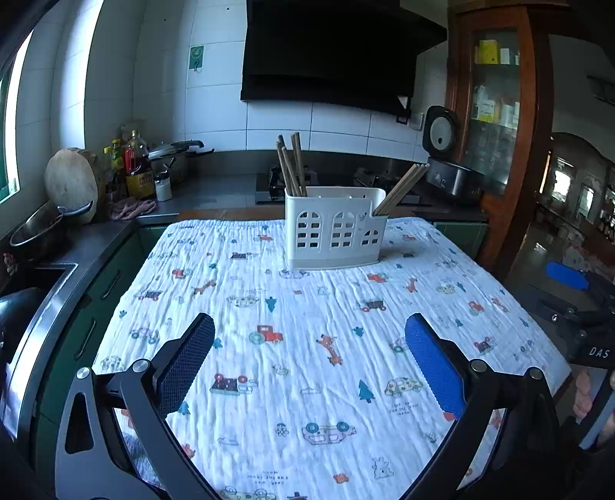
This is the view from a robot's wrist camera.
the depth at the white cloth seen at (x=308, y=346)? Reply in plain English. Depth: 0.297 m.
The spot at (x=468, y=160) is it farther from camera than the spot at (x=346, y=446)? yes
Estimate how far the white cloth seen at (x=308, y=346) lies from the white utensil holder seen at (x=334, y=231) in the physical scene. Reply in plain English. roughly 0.208 m
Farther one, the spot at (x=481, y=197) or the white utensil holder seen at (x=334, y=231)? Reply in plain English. It's the spot at (x=481, y=197).
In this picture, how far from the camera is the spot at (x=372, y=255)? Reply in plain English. Roughly 0.473 m from the viewpoint.
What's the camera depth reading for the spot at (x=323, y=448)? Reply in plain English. Close to 0.177 m.
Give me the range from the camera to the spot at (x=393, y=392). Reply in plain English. Roughly 0.236 m from the viewpoint.
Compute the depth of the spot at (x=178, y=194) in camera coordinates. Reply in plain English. The camera is 0.845 m from the spot at (x=178, y=194).
